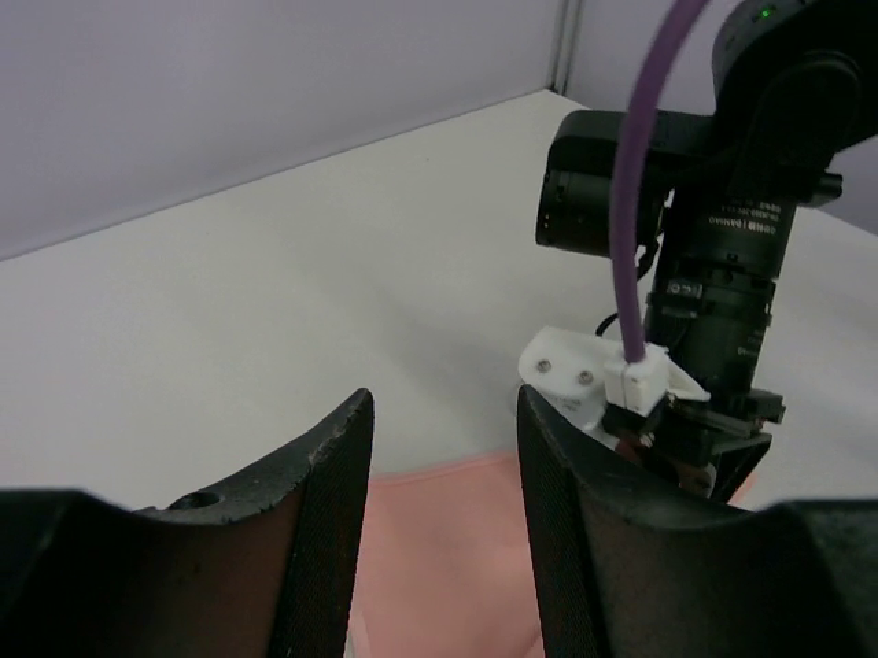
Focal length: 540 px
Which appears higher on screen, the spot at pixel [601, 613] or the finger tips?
the finger tips

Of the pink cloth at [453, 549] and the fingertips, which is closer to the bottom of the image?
the pink cloth at [453, 549]

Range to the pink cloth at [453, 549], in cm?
32.1

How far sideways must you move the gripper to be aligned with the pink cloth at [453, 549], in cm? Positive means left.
-0.6

